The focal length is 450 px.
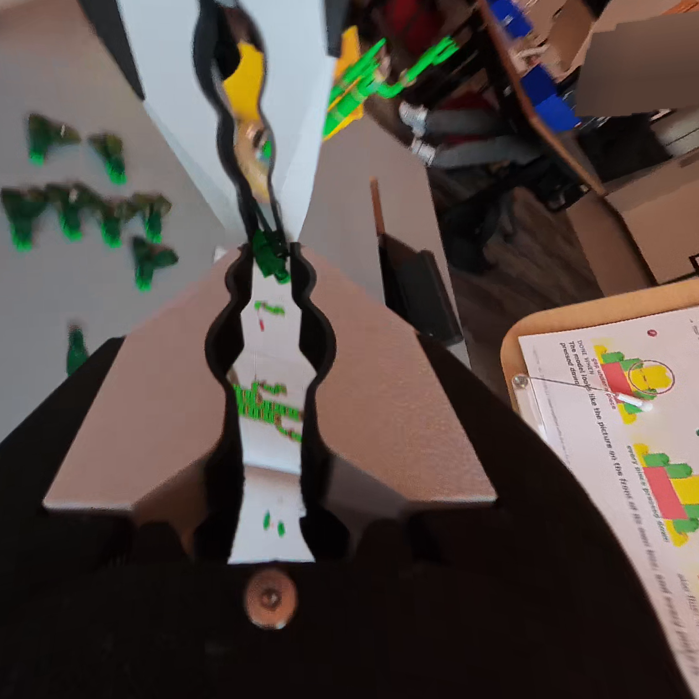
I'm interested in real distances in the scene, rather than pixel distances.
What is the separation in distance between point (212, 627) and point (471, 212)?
2724 mm

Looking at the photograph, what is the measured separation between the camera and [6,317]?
10.26 inches

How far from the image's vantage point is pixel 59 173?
31.3 cm

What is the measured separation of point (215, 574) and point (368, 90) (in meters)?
0.412

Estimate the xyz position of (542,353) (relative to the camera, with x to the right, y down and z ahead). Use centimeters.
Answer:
(17.6, -0.3, 45.9)

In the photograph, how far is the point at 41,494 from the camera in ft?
0.204

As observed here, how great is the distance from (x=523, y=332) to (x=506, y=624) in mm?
454

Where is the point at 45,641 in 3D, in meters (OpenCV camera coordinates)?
(-0.032, 0.030, 0.047)

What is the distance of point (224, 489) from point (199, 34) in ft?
0.441

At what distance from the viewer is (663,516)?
389mm

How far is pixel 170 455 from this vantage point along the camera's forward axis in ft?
0.229

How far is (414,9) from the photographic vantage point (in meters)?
3.218

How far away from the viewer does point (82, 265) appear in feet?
1.010

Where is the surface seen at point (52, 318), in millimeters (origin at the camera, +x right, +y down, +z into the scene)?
(-208, -22, 283)

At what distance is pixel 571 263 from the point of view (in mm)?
4368

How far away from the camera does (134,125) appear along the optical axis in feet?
1.259

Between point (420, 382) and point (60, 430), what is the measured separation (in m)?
0.064
